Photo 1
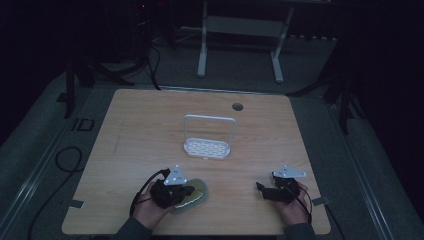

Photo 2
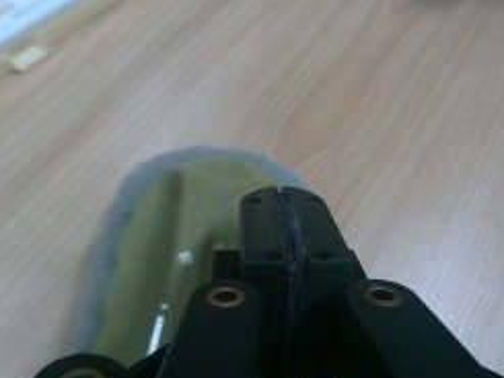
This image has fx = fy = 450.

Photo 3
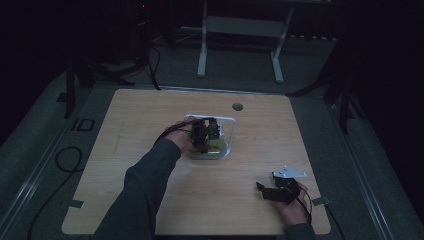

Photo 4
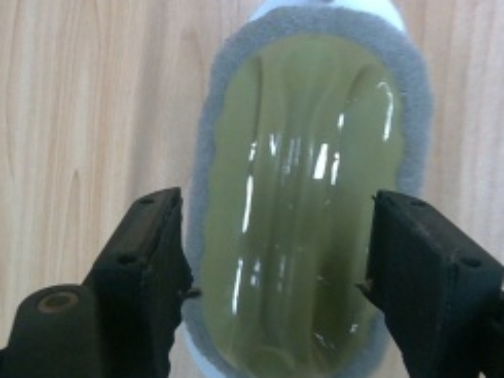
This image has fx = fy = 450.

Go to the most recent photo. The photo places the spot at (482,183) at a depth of 6.7 in.
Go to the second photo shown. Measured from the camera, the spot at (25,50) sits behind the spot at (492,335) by 1.3 in.
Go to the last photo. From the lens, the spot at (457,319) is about 2.9 in away.
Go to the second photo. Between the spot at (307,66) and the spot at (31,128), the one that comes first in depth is the spot at (31,128).
